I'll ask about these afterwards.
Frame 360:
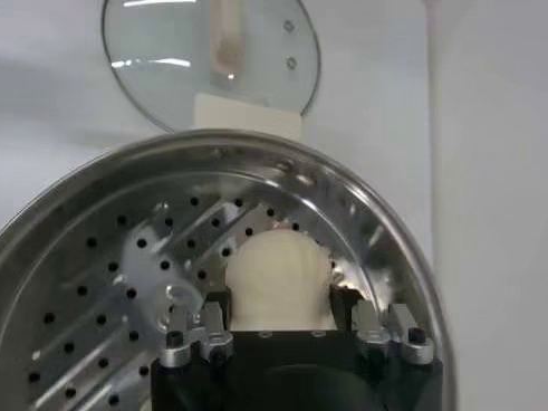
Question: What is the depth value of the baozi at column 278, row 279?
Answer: around 22.5 centimetres

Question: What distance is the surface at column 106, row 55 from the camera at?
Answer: around 43.5 centimetres

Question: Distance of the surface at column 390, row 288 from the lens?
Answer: around 27.4 centimetres

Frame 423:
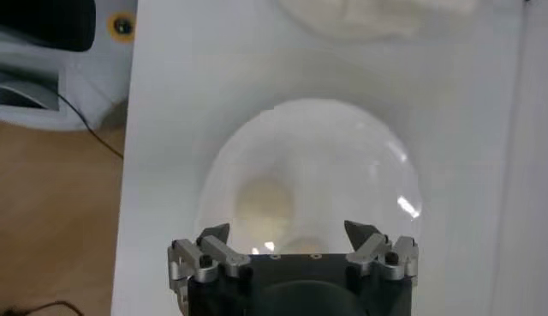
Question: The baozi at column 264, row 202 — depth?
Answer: around 38.0 centimetres

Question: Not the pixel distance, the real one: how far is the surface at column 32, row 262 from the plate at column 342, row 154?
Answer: around 125.9 centimetres

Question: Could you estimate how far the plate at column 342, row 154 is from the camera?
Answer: around 39.8 centimetres

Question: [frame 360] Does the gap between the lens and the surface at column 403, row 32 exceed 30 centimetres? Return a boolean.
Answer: true

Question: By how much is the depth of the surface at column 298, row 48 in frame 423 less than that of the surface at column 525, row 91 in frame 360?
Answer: 5.8 centimetres

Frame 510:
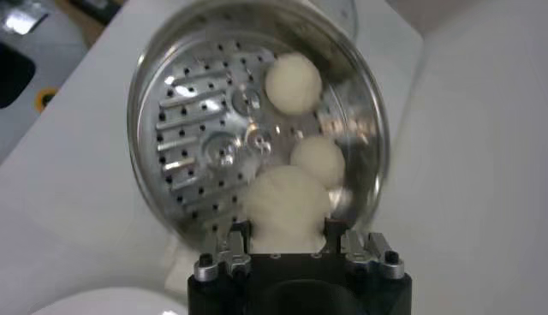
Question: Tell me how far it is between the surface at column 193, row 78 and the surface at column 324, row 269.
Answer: around 26.8 centimetres

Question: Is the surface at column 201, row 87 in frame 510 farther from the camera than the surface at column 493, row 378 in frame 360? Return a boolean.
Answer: false

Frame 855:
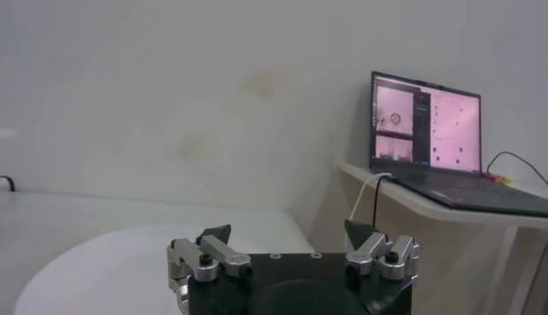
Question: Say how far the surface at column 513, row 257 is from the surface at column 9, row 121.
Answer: around 140.0 centimetres

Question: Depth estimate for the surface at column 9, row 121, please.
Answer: around 59.1 centimetres

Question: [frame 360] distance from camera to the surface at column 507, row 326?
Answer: around 42.3 centimetres

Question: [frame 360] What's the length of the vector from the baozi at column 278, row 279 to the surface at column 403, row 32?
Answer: around 51.3 centimetres

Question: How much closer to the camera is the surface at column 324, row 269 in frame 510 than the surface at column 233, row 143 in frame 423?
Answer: 20.3 centimetres

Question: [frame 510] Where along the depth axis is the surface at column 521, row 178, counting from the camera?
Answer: around 40.7 centimetres

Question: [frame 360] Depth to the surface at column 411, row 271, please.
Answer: around 26.0 centimetres

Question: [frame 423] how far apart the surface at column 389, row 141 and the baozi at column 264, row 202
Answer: around 19.2 centimetres

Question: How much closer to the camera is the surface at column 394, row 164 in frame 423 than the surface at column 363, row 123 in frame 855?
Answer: 37.8 centimetres

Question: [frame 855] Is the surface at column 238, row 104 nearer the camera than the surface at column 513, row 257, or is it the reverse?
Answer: the surface at column 238, row 104

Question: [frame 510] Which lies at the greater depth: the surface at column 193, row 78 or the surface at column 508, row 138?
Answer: the surface at column 508, row 138

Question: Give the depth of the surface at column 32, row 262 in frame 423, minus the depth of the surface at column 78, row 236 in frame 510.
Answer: 65.9 centimetres

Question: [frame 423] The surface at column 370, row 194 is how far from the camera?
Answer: around 41.1 centimetres

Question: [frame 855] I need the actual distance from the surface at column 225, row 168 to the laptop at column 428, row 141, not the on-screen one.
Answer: around 53.5 centimetres

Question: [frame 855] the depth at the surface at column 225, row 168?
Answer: around 71.4 centimetres

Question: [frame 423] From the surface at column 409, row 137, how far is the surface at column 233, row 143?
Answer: around 26.8 centimetres

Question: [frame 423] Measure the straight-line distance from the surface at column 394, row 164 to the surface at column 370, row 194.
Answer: around 5.5 centimetres

